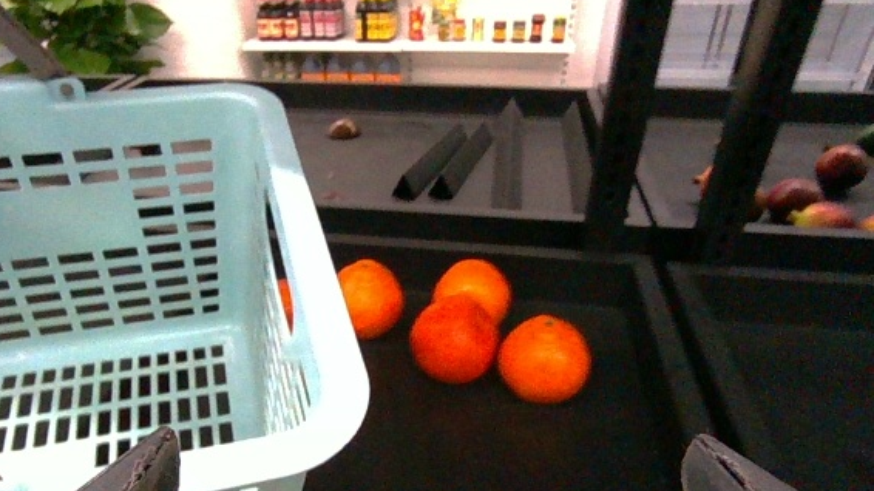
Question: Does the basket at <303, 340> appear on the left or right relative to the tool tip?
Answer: left

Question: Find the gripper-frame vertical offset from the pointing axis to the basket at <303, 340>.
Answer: 2.6 inches down

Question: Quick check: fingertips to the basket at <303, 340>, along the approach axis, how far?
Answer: approximately 5.5 inches

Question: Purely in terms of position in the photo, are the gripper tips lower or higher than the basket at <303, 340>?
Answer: lower

